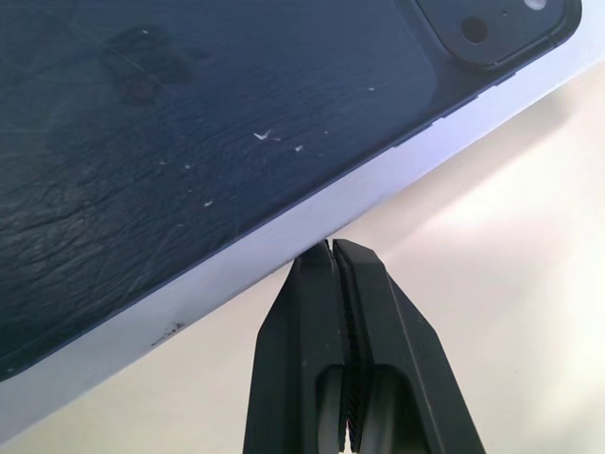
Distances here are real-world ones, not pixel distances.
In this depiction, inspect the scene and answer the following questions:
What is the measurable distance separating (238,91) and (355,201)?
3.6cm

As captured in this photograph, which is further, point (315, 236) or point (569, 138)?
point (569, 138)

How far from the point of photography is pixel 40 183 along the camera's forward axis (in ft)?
0.241

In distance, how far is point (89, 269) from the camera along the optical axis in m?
0.075

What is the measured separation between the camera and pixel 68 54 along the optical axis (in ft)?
0.251

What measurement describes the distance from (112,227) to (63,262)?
0.012 m

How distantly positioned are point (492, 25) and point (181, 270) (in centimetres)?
9.9

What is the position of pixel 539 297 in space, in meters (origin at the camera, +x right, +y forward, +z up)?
(0.093, 0.142, -0.027)

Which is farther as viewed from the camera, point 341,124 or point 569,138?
point 569,138

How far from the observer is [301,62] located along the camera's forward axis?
0.285ft

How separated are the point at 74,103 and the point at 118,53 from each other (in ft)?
0.046

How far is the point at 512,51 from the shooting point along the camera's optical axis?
9.6 centimetres

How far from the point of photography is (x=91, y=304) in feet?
0.249

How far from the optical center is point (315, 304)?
0.228ft

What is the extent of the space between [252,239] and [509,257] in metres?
0.112

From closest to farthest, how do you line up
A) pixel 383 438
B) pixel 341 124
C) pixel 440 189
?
pixel 383 438
pixel 341 124
pixel 440 189

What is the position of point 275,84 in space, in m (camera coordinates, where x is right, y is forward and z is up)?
(-0.005, 0.086, 0.033)

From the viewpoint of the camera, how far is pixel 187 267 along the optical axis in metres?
0.080

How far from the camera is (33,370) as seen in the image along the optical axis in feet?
0.225

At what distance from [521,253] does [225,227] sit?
0.119m

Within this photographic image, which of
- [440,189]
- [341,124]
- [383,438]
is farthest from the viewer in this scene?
[440,189]

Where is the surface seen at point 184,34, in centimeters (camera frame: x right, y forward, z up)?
(-2.5, 8.1, 4.2)
